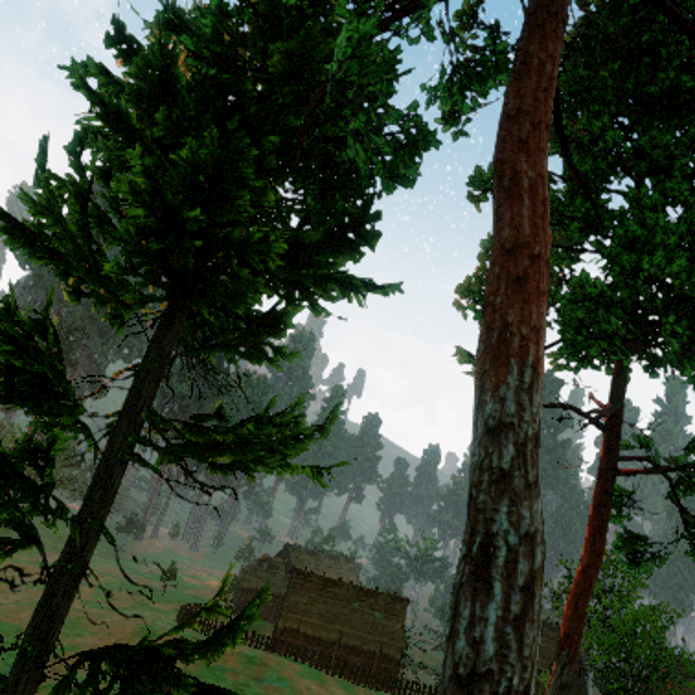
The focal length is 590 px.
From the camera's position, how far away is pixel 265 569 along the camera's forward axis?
6912cm

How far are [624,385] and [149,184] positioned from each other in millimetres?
14086

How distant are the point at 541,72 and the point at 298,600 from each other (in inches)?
2299

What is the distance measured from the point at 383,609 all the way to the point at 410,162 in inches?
2223

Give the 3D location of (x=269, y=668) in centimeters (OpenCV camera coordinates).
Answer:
(-523, 2235, 4169)

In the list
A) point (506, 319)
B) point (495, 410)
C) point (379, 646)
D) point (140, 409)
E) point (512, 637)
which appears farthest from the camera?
point (379, 646)

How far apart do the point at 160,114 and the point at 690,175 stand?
1380cm

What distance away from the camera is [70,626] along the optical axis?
4464 cm

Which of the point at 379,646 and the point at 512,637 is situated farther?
the point at 379,646

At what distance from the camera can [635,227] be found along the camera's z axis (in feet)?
47.3

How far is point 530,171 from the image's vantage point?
322 inches

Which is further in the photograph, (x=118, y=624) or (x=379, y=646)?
(x=379, y=646)

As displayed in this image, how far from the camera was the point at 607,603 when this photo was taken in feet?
131

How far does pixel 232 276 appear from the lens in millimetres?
13739

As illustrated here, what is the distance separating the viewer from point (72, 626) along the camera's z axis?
147ft

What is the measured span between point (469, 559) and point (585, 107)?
660 inches

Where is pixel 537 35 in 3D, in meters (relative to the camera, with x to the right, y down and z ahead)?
(3.14, -5.09, 9.36)

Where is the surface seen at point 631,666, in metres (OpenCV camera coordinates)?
(19.23, 21.43, 38.48)

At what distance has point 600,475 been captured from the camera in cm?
1689

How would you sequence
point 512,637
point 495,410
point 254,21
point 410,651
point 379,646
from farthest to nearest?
point 410,651 > point 379,646 > point 254,21 > point 495,410 > point 512,637

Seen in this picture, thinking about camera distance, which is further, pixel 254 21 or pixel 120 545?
pixel 120 545

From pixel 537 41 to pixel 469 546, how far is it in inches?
313

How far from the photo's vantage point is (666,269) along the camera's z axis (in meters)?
12.8
